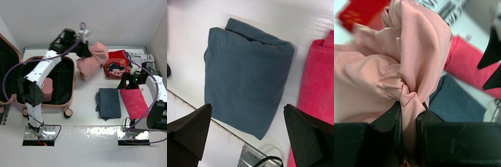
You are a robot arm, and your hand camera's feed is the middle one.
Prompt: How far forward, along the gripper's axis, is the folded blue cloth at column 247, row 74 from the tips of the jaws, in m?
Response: 0.093 m

